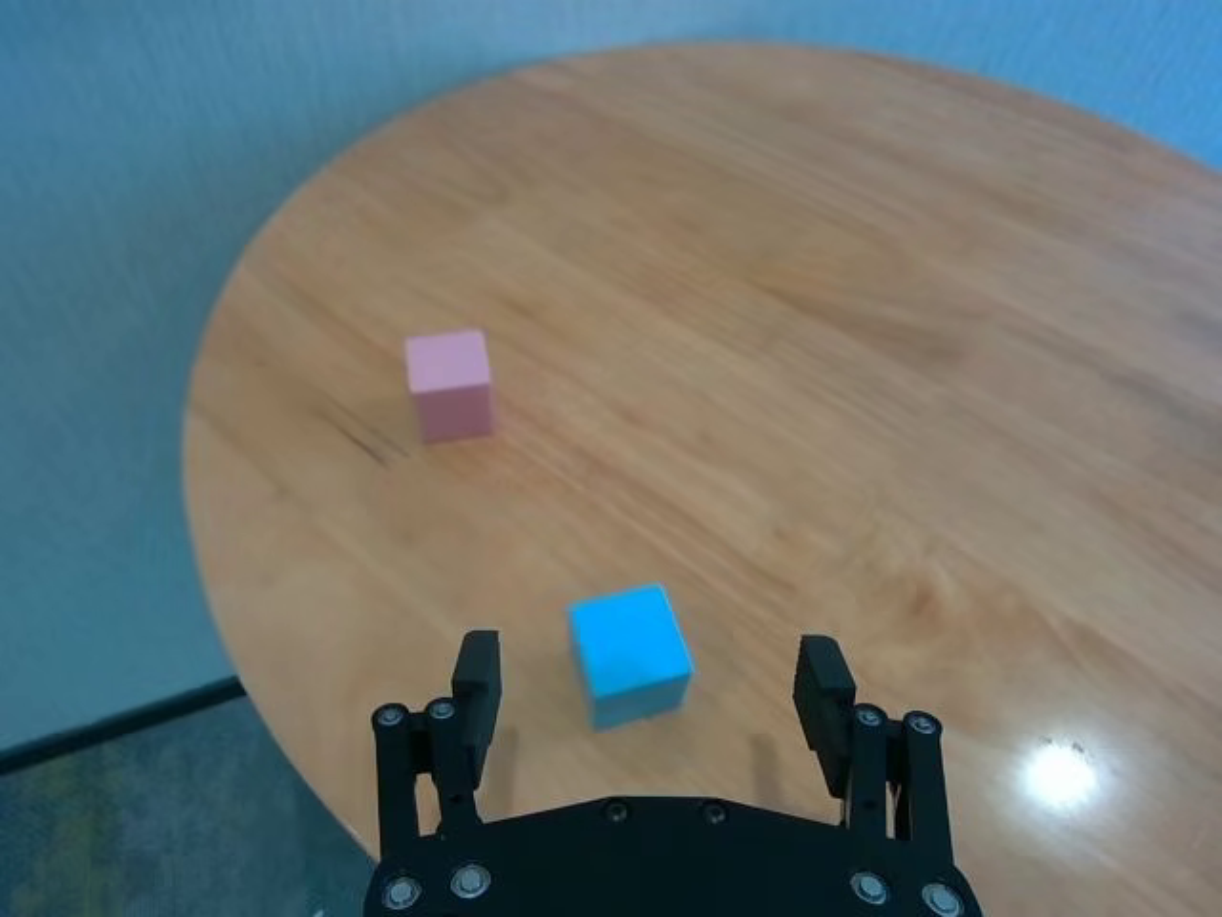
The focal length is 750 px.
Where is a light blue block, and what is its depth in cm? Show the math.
Location: (631, 650)
Edges: (618, 593), (648, 718)
Apparent size = √((648 − 618)² + (718 − 593)²) = 129 px
Physical size ≈ 4.0 cm
Depth = focal length × physical size ÷ apparent size = 750 × 4.0 ÷ 129 = 23.3 cm
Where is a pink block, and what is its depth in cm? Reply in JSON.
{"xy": [451, 383], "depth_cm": 28.1}
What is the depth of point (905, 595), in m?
0.27
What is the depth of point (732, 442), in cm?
30.9
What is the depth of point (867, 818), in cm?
12.3
